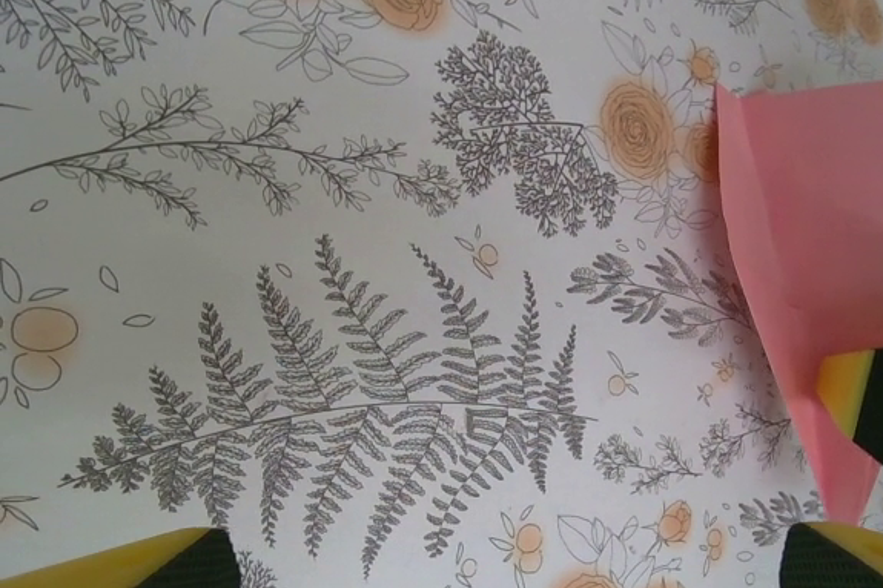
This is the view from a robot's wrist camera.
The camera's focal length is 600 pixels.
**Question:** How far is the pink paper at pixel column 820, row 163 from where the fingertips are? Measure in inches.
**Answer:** 10.0

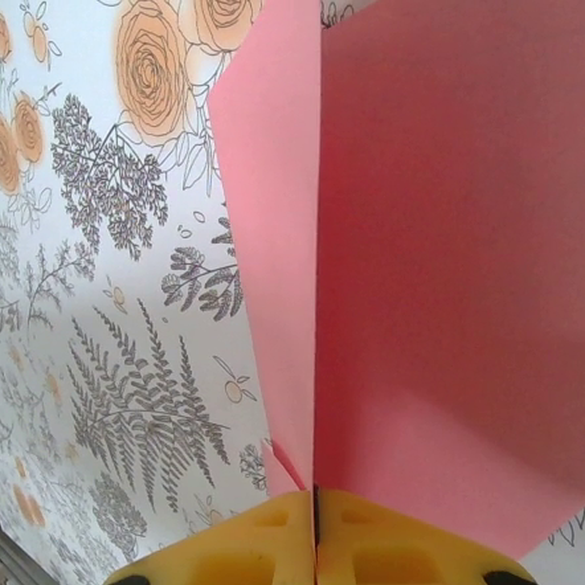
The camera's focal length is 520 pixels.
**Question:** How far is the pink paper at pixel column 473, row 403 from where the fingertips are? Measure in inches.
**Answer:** 1.6

